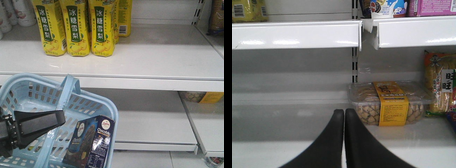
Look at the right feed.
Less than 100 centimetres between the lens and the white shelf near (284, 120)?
yep
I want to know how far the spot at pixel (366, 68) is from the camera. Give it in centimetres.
59.1
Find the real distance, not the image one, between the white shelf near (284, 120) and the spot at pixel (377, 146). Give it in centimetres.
52.5
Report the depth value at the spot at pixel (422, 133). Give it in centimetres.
46.0
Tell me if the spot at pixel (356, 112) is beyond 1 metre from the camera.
nope
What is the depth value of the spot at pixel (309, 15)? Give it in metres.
0.541
